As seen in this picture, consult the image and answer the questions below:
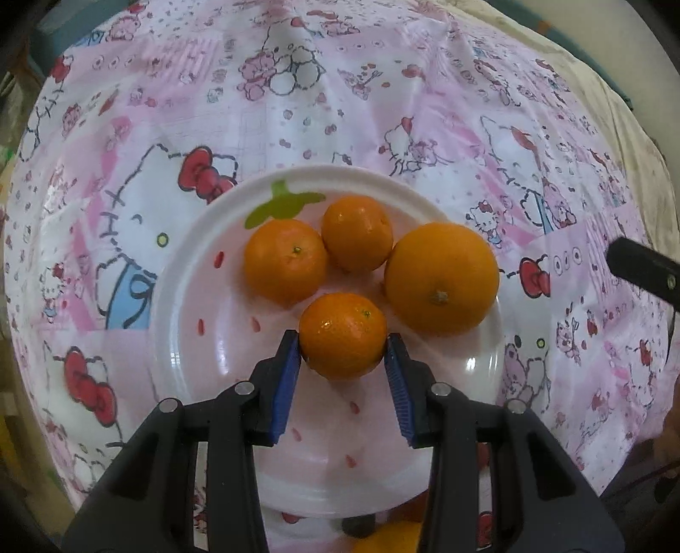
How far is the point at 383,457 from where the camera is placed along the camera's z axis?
0.391ft

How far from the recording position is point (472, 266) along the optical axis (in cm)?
11.4

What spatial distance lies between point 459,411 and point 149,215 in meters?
0.188

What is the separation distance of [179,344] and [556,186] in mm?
363

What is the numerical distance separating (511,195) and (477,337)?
0.130 meters

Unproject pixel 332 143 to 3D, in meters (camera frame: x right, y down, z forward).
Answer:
(-0.007, -0.091, 0.169)

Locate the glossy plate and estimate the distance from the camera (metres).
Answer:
(186, 297), 0.118 metres

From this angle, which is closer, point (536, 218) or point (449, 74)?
point (536, 218)

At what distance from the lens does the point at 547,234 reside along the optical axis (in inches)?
7.52

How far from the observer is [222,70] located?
0.591 ft

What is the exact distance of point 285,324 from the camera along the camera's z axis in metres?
0.141

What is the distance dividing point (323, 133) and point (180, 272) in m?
0.133

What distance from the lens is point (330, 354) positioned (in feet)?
0.344

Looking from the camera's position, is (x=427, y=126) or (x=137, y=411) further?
(x=427, y=126)

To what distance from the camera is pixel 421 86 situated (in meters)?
0.200

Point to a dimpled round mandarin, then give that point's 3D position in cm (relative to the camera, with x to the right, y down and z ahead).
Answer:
(342, 334), at (0.0, 2.5, 10.5)

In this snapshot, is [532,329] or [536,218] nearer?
[532,329]

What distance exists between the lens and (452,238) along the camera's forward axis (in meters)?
0.119

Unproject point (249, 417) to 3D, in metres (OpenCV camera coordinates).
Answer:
(-0.028, 0.044, 0.068)
